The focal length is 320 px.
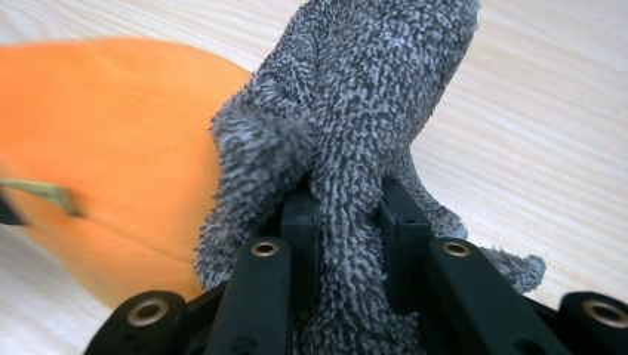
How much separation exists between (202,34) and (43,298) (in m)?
0.211

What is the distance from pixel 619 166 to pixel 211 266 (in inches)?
11.40

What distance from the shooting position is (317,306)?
0.077m

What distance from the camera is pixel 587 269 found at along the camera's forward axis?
0.639ft

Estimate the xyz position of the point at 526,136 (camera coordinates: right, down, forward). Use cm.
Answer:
(15.9, -3.0, 23.8)

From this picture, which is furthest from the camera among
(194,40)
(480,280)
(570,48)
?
(570,48)

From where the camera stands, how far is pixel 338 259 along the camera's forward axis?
0.257ft

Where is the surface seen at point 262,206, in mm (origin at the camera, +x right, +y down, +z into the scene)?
(-14, 8, 87)

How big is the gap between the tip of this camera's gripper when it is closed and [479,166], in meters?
0.155

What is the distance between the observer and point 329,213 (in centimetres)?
8.3

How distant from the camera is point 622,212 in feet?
0.704

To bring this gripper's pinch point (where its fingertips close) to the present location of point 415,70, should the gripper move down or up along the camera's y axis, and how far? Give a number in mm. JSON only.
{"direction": "up", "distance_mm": 35}

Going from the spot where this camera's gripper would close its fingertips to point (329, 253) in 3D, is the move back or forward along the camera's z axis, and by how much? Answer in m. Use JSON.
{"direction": "back", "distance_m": 0.033}

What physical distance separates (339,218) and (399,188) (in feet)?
0.067

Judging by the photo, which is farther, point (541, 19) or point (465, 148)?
point (541, 19)

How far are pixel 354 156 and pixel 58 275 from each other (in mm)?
184

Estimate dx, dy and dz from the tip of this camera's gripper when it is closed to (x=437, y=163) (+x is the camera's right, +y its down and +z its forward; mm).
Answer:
(77, -16, 110)

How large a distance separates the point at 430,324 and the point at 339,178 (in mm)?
39

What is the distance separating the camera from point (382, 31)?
0.089 metres

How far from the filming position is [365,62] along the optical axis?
88 millimetres

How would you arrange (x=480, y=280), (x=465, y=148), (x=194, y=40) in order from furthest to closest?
1. (x=194, y=40)
2. (x=465, y=148)
3. (x=480, y=280)

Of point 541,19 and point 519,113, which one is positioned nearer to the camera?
point 519,113

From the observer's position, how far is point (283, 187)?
0.288 ft

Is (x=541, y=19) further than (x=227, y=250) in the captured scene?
Yes

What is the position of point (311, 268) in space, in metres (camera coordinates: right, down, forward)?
(0.000, 0.021, 0.074)

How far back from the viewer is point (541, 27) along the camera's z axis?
299 millimetres

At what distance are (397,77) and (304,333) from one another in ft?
0.228
